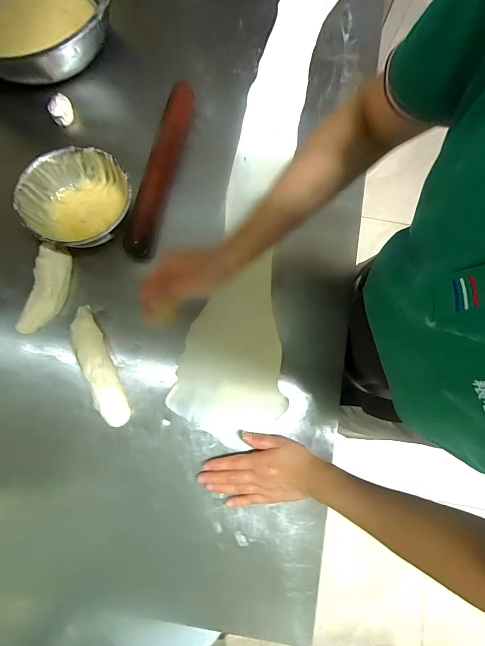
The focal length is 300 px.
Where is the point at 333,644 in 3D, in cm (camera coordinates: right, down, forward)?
(34.3, 121.1, 113.9)

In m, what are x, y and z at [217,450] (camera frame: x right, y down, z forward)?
(-0.039, 0.195, 0.461)

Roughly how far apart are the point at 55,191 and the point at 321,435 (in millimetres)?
582

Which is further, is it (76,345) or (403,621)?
(403,621)

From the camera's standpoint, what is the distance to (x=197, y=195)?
0.568m

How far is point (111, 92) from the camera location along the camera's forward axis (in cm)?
65.5

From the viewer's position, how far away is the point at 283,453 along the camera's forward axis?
16.94 inches

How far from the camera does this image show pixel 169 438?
1.516 ft

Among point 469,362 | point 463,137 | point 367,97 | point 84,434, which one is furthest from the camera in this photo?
point 84,434

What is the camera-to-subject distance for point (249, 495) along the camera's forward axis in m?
0.438

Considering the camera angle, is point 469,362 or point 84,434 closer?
point 469,362

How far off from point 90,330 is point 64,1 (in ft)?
2.189

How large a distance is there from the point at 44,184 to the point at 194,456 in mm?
487

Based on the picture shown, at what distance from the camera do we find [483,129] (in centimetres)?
18.5

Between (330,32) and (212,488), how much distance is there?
855 millimetres

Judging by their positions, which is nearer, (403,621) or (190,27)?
(190,27)

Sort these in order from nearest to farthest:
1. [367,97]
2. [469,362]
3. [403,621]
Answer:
[469,362], [367,97], [403,621]

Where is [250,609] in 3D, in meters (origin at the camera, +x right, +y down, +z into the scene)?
(0.013, 0.425, 0.450)

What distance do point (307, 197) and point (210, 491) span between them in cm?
42.0

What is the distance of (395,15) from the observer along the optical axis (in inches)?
37.99

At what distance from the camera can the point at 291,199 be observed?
13.59 inches

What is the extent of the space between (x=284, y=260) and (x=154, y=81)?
23.94 inches

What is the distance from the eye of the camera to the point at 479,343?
0.175 meters
